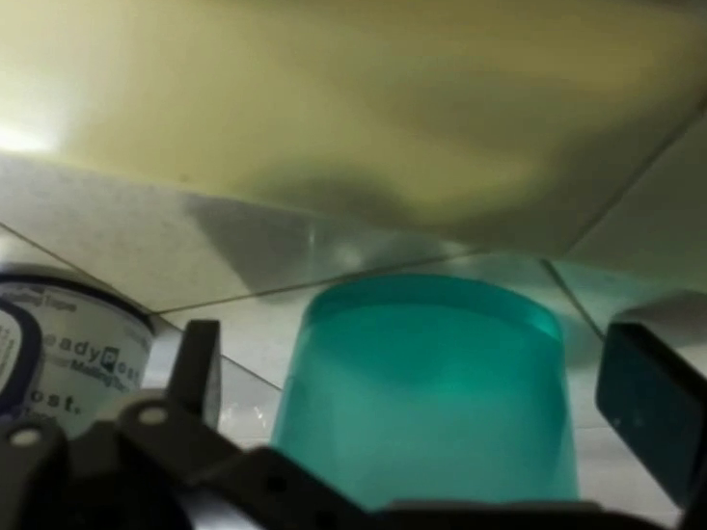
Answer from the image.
camera proximity the surface at column 252, row 463 vs the surface at column 573, row 225: the surface at column 252, row 463
measured distance the surface at column 63, row 394 to the surface at column 455, row 73: 12.9cm
measured depth of the surface at column 282, row 43: 9.3cm
estimated depth of the surface at column 63, row 394: 17.2cm
